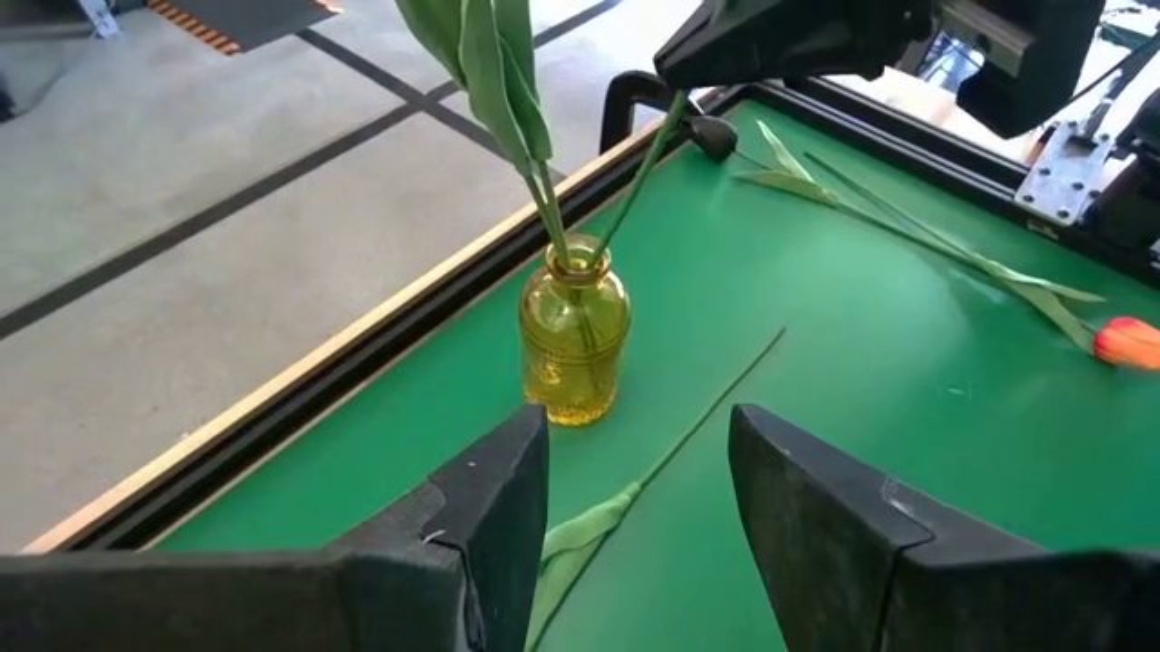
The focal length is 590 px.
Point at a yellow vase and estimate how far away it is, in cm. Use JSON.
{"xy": [573, 299], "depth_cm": 31.1}
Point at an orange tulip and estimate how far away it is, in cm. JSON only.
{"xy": [1126, 345], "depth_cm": 42.4}
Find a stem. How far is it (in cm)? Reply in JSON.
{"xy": [675, 115], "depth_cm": 24.8}
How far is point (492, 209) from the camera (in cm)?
172.2
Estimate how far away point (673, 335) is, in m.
0.436
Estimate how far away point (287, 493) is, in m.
0.347
